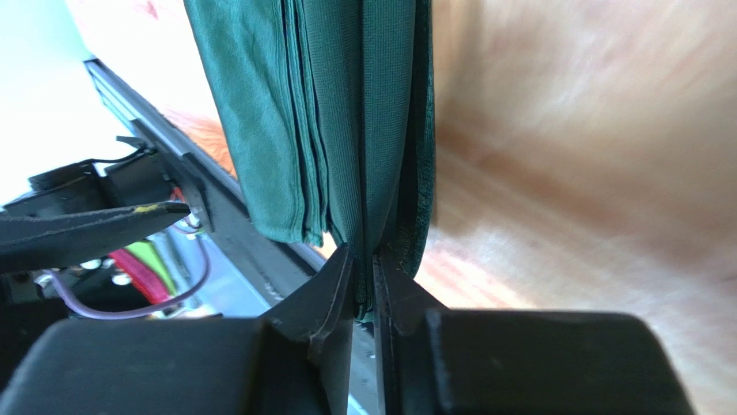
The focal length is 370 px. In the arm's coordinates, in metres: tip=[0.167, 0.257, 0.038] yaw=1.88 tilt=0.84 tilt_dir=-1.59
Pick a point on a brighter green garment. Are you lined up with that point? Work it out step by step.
Brighter green garment: pixel (318, 64)
Where the gripper would land, going straight down: (406, 220)
Offset right in the image ≈ -0.016 m
Offset up in the image ≈ 0.069 m
Image right, in the arm's axes = (cos(yaw), sin(yaw)) = (cos(1.88), sin(1.88)) = (-0.304, 0.953)
Image up, in the arm's axes = (-sin(yaw), cos(yaw)) = (-0.953, -0.304)
Move = offset right × image right + offset up × image up = -0.016 × (-0.304, 0.953) + 0.069 × (-0.953, -0.304) = (-0.061, -0.036) m
New position = tip + move = (0.167, 0.257) + (-0.061, -0.036) = (0.106, 0.221) m
Distance to move = √((-0.061)² + (-0.036)²) = 0.071 m
Lined up (within 0.02 m)? 0.071 ≥ 0.02, so no
